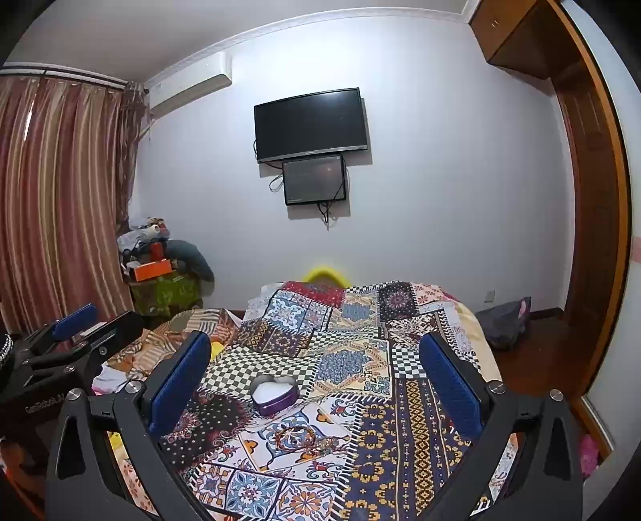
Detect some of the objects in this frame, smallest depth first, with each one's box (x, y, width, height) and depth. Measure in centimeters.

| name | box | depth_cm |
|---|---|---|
| purple heart-shaped box | [249, 375, 51, 41] | 40.8 |
| gray plastic bag | [475, 297, 56, 54] | 120.2 |
| black flat-screen television | [254, 88, 114, 74] | 137.1 |
| white air conditioner | [149, 52, 83, 67] | 137.9 |
| orange box | [133, 259, 40, 23] | 143.5 |
| small black monitor | [283, 155, 63, 51] | 148.3 |
| striped curtain | [115, 82, 32, 153] | 152.5 |

